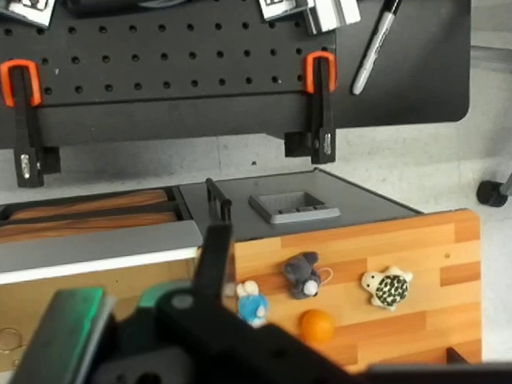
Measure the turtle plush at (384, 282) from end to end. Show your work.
Actual span: about 5.8 cm
Endpoints: (378, 306), (390, 266)
Apparent span = sqrt((390 - 378)^2 + (306 - 266)^2) = 42 px
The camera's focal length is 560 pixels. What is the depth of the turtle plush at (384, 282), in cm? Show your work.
Distance from the camera = focal length * actual span / apparent span = 560 * 5.8 / 42 = 77.3 cm
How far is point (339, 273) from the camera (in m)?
0.74
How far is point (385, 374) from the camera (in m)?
0.10
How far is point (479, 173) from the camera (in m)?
1.54
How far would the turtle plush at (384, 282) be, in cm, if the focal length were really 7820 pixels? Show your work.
Distance from the camera = focal length * actual span / apparent span = 7820 * 5.8 / 42 = 1079.9 cm
